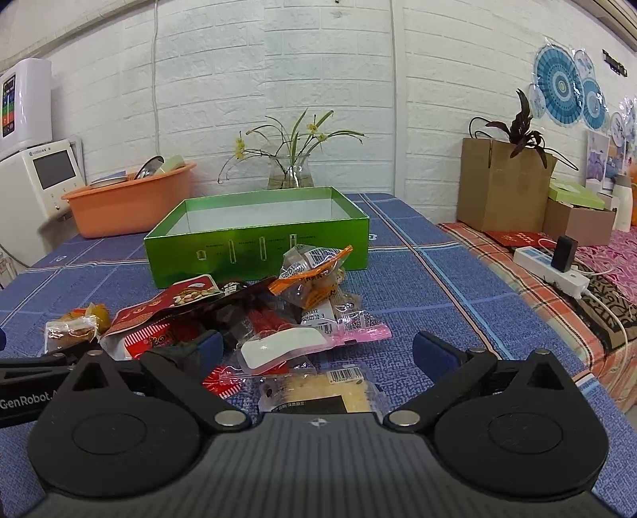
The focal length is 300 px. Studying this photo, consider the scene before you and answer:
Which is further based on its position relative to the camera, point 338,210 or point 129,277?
point 338,210

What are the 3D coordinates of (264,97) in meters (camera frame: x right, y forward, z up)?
(-0.146, 0.679, 0.420)

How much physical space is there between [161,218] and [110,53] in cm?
60.0

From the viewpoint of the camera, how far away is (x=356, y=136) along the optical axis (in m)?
0.742

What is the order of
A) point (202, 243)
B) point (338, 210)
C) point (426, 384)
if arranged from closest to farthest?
point (426, 384), point (202, 243), point (338, 210)

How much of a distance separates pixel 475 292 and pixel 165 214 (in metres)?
0.585

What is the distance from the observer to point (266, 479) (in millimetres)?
39

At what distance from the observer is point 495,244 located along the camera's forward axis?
2.090 ft

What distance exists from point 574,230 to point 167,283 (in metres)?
0.976

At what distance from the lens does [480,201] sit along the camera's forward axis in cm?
70.6

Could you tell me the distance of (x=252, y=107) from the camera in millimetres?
688

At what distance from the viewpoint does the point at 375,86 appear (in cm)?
68.5

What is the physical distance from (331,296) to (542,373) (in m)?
0.187

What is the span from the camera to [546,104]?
0.698 m

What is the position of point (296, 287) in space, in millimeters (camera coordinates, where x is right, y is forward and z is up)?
(-18, 217, -20)

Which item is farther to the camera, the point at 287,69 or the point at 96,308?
the point at 287,69

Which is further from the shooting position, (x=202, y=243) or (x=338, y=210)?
(x=338, y=210)

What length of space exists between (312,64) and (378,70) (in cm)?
17.6

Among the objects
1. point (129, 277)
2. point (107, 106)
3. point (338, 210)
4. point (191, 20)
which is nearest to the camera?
point (129, 277)

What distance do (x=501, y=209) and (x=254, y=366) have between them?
2.527ft

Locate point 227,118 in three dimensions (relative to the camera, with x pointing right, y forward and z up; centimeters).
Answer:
(-24.4, 69.3, 36.9)

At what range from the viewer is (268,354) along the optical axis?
0.165 metres

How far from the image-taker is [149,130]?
67.6 cm
